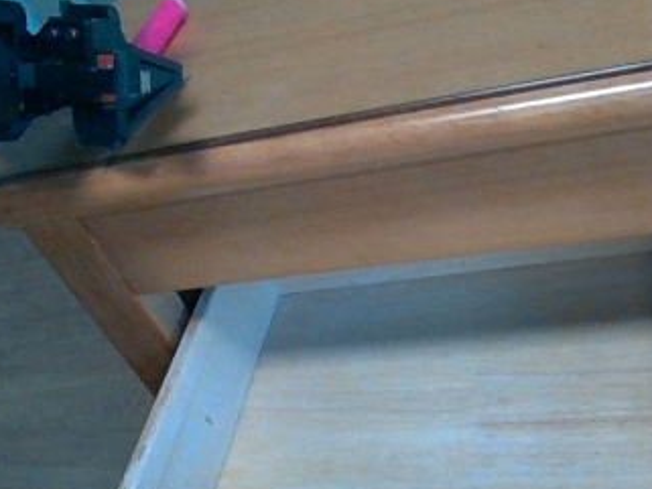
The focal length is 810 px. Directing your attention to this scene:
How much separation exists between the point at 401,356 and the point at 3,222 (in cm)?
24.6

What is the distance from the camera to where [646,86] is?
1.033 feet

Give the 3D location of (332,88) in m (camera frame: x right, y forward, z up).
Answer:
(0.004, 0.387, 0.072)

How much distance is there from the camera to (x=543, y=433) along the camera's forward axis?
1.440 ft

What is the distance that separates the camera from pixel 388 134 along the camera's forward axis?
35.4cm

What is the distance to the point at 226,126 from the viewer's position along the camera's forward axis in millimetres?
391

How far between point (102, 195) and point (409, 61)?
0.162 m

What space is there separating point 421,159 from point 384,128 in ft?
0.068

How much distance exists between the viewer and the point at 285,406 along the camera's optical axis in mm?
525

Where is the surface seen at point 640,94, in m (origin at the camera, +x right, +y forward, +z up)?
(0.124, 0.316, 0.059)

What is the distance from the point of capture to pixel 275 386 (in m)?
0.541

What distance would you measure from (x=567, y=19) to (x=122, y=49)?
19.6cm

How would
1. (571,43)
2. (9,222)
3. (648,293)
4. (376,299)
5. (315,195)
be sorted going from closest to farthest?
(571,43), (315,195), (9,222), (648,293), (376,299)

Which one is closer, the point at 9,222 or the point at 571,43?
the point at 571,43

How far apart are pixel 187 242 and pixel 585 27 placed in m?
0.224

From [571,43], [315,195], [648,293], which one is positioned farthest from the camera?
[648,293]

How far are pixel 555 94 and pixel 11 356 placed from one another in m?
1.079

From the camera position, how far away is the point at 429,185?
1.242 feet

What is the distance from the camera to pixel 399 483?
0.448 meters

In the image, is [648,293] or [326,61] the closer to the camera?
[326,61]

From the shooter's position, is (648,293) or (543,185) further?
(648,293)

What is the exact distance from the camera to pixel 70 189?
1.365 ft

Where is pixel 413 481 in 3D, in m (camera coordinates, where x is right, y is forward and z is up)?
(0.050, 0.446, -0.135)
